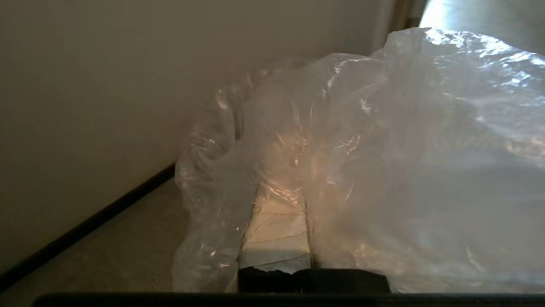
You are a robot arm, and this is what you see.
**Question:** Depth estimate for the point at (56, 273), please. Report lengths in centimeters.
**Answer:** 77.6 centimeters

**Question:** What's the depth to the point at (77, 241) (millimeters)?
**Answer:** 833 millimeters

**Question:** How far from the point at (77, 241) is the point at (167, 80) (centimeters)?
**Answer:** 56.9 centimeters

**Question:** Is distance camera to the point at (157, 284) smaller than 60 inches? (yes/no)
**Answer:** Yes

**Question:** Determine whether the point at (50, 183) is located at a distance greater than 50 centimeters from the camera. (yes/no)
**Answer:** Yes

